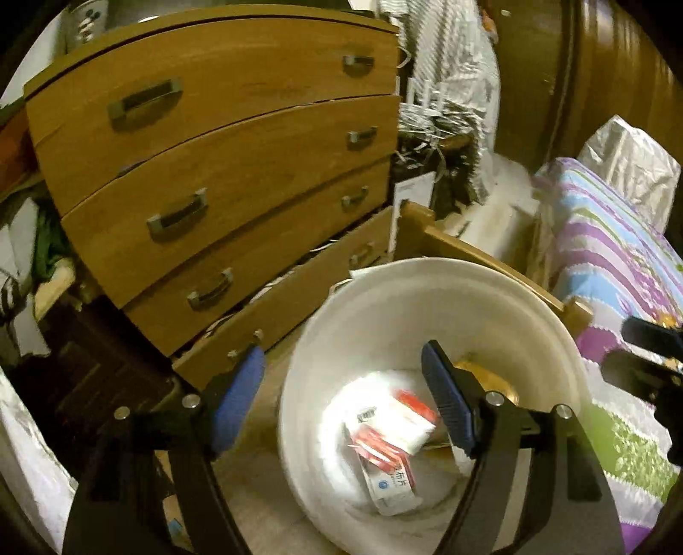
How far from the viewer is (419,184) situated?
2.834ft

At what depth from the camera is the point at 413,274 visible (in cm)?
22.8

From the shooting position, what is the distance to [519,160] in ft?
6.233

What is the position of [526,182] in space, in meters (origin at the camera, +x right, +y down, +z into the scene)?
(1.521, -0.840, 1.663)

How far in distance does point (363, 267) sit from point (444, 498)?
747mm

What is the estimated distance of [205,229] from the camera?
1.270ft

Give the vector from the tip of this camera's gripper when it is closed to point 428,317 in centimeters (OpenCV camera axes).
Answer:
(8.8, 0.0, 12.8)

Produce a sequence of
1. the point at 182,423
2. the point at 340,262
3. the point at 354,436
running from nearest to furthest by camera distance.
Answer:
1. the point at 182,423
2. the point at 354,436
3. the point at 340,262

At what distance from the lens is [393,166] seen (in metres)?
0.770

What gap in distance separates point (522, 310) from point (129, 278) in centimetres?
51.0

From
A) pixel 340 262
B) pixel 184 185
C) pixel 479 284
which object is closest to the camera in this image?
pixel 479 284

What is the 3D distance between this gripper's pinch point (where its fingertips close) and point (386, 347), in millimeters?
173

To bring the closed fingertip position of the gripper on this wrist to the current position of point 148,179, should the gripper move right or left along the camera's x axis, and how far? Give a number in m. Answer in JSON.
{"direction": "left", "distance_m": 0.268}

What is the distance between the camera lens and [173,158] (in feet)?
0.919

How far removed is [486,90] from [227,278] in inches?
55.41

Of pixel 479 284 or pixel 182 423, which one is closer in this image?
pixel 182 423

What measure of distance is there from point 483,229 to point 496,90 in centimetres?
101.0

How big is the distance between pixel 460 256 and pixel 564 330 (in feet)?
0.458

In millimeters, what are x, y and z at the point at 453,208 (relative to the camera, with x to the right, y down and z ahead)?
(557, -375, 1205)

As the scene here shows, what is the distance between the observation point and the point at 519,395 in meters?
0.206

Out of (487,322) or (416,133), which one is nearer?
(487,322)

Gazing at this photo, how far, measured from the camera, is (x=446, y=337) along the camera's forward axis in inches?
10.55

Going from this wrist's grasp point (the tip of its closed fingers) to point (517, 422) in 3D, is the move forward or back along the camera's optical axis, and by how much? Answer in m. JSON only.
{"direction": "back", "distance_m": 0.074}

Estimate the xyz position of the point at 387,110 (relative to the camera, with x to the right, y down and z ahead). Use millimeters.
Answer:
(115, -454, 574)

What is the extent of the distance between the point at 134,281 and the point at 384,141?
2.198 ft

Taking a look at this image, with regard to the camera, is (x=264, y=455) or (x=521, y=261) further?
(x=521, y=261)

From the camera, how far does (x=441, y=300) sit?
0.244 m
